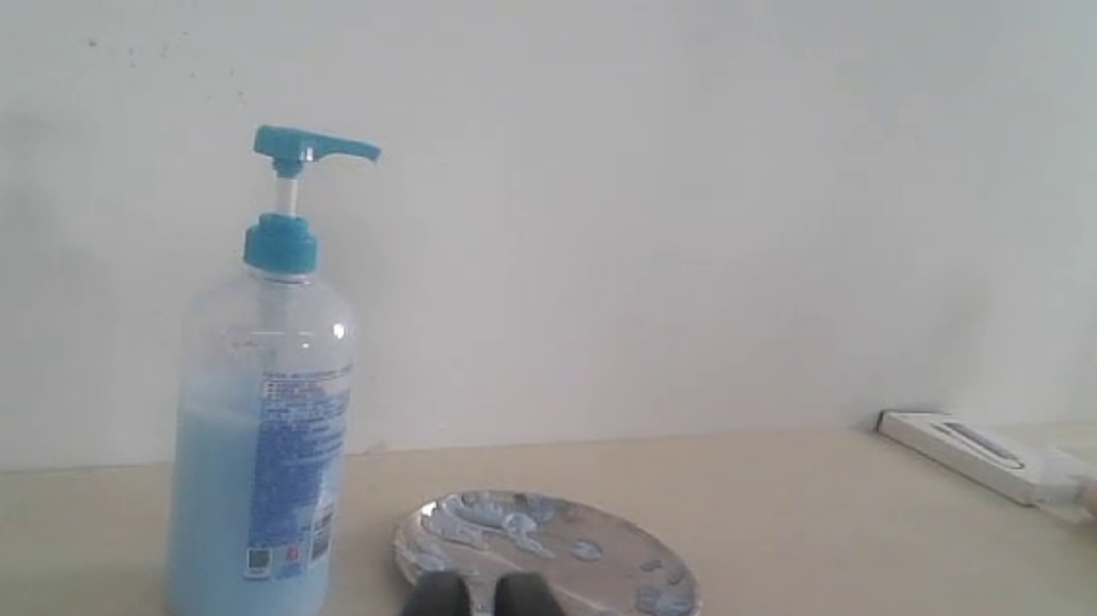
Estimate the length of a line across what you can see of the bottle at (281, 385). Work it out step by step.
Real size ≈ 8.7 cm
Edges: (181, 374), (350, 394)
Size in pixels = √((350 - 181)² + (394 - 374)²) = 170 px
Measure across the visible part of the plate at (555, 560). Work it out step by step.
Real size ≈ 20.2 cm
Edges: (394, 540), (699, 597)
Size in pixels = √((699 - 394)² + (597 - 540)²) = 310 px
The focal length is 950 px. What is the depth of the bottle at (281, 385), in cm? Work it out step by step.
Distance = focal length × real size / size in pixels = 950 × 8.7 / 170 = 48.6 cm
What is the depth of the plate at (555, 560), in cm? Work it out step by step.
Distance = focal length × real size / size in pixels = 950 × 20.2 / 310 = 61.9 cm
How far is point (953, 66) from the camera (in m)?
0.907
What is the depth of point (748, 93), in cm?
81.4
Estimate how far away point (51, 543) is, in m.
0.591
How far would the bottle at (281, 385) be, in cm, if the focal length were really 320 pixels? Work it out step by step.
Distance = focal length × real size / size in pixels = 320 × 8.7 / 170 = 16.4 cm
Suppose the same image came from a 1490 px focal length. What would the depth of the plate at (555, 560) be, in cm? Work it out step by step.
Distance = focal length × real size / size in pixels = 1490 × 20.2 / 310 = 97.1 cm
